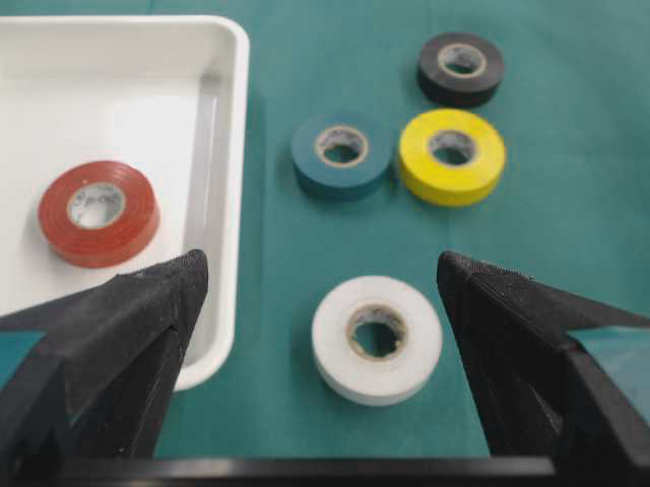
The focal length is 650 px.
gripper aperture needed for the black roll located at x=461, y=65?
Approx. 6.5cm.
How wide is the white roll located at x=369, y=379, for grasping purposes?
Approx. 7.6cm.
Which is closer to the camera if you compare the teal tape roll located at x=330, y=178 and the black roll located at x=461, y=65?
The teal tape roll.
What does the teal tape roll located at x=330, y=178 measure across?
Approx. 6.9cm.
Edge to edge, how wide is the yellow roll located at x=443, y=183?
Approx. 7.4cm.
